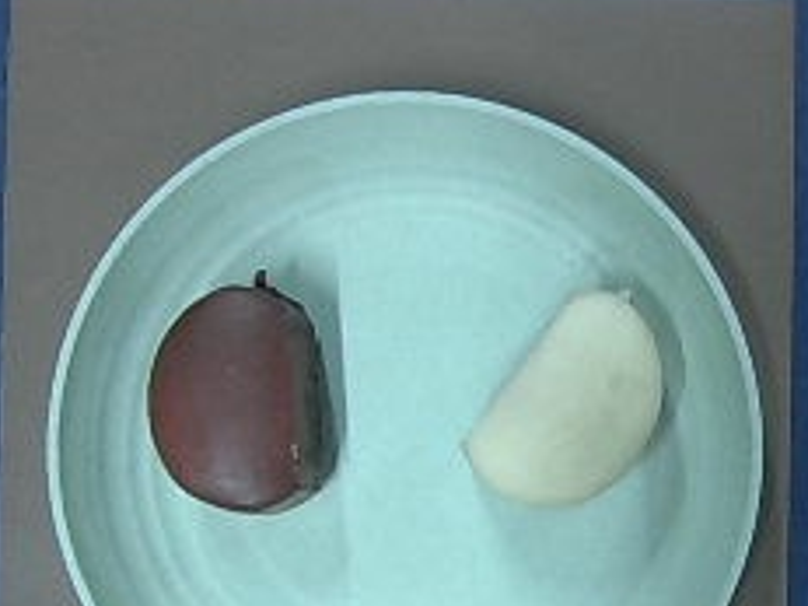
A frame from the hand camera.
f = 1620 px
Please report the distance between the lens and the brown bun located at (243, 397). Give it in cm.
43.6
How wide does the brown bun located at (243, 397) measure, in cm?
5.2
To grasp the cream bun located at (568, 404), what opening width is needed, in cm?
4.2
How far back from the lens is the cream bun located at (568, 404), in cm?
44.1
Longest visible extent of the cream bun located at (568, 404), in cm?
6.0
How far would I have to move to get from the cream bun located at (568, 404) to the brown bun located at (243, 397) in a straight line, in cm?
8.8
